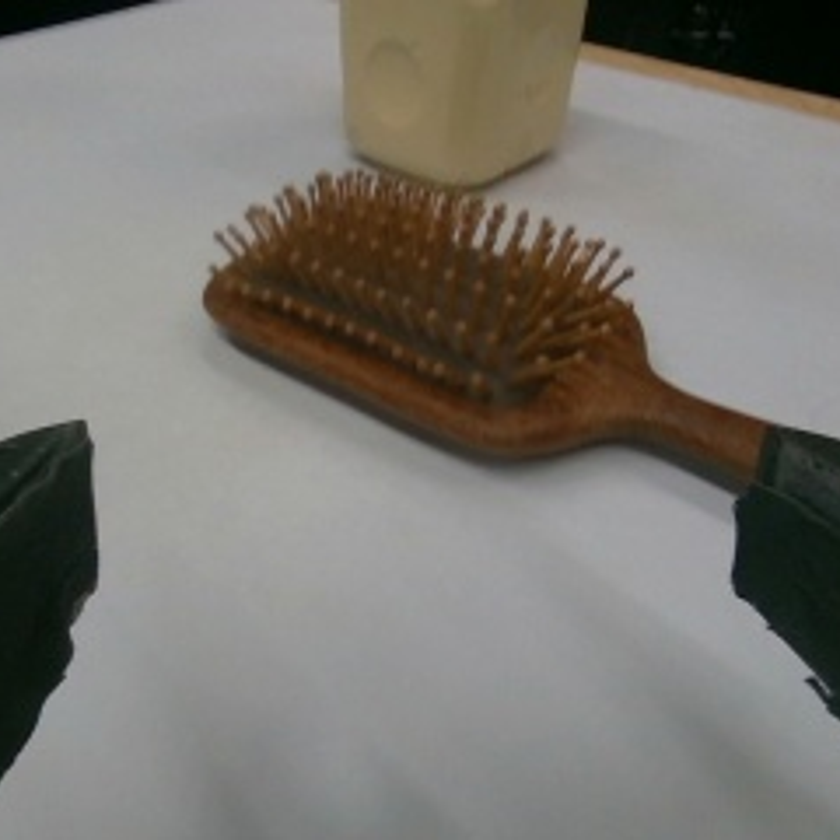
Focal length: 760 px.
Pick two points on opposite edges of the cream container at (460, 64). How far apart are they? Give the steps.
Physical size ≈ 9.5 cm
Edges: (344, 92), (568, 92)
Apparent size = 568 − 344 = 224 px
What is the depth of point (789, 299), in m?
0.256
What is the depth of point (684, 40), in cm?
172.3
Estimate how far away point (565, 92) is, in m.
0.325
